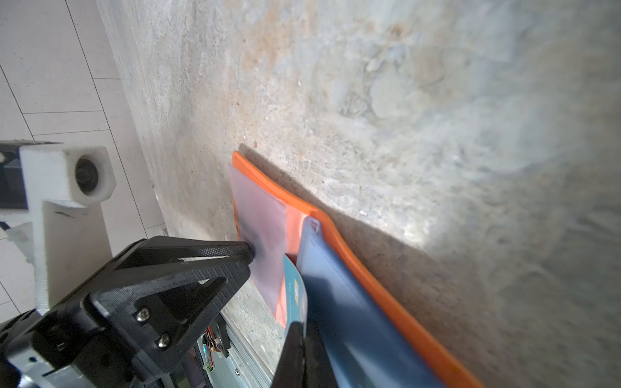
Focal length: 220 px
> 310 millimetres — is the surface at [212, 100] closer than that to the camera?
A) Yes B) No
A
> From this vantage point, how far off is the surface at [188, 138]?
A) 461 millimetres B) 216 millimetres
B
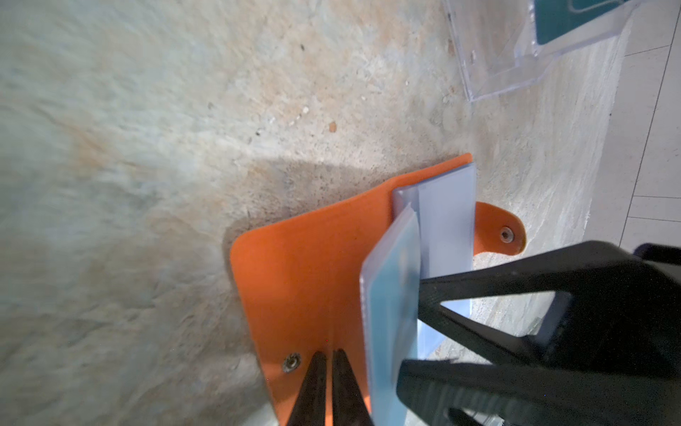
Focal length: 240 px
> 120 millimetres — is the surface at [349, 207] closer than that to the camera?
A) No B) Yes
B
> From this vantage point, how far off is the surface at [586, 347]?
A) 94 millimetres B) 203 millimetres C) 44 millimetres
A
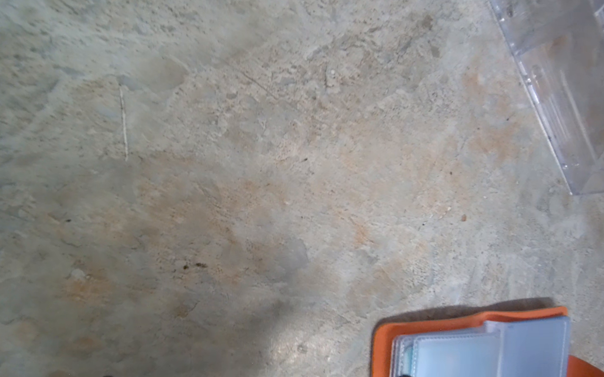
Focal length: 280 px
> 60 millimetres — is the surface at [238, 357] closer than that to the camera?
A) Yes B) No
B
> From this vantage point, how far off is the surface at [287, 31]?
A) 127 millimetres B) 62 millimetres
A
